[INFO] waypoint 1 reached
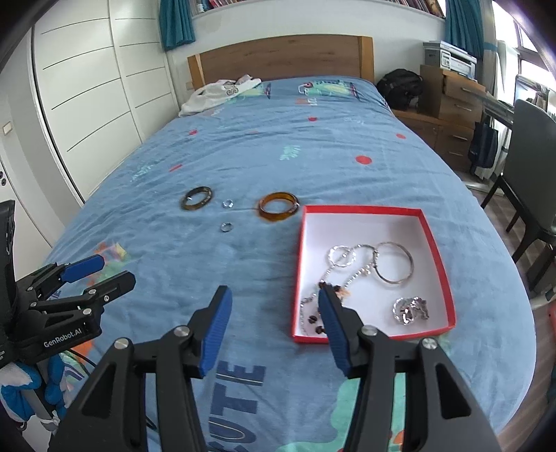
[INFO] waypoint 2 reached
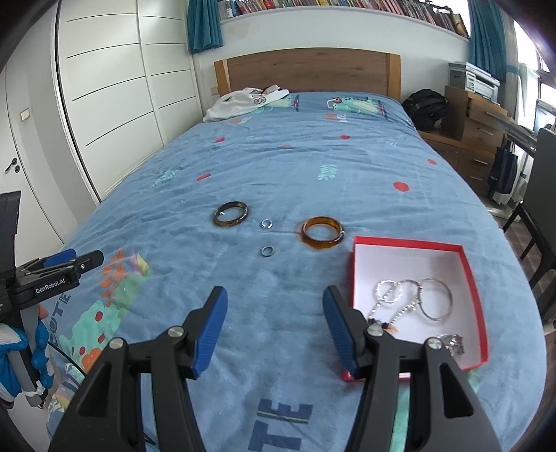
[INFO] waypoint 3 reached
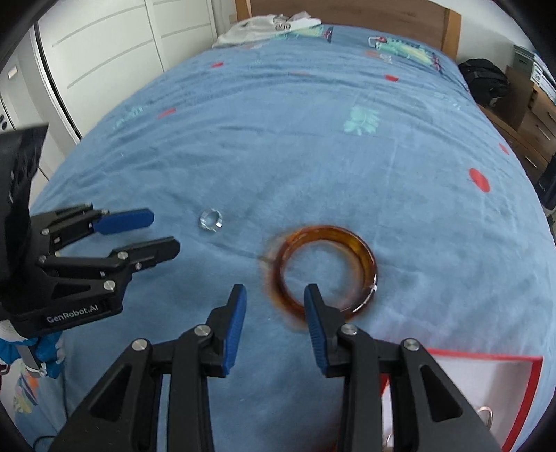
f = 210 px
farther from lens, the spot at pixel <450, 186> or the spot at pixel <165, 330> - the spot at pixel <450, 186>
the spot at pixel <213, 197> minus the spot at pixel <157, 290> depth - 4.1 cm
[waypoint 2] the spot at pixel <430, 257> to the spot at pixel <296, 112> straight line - 115.8 cm
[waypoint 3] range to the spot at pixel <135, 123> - 33.9 cm
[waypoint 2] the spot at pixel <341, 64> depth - 120.7 cm
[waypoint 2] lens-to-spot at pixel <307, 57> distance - 124.2 cm
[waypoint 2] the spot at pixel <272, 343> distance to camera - 24.3 cm
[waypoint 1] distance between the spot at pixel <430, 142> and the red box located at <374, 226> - 153.7 cm
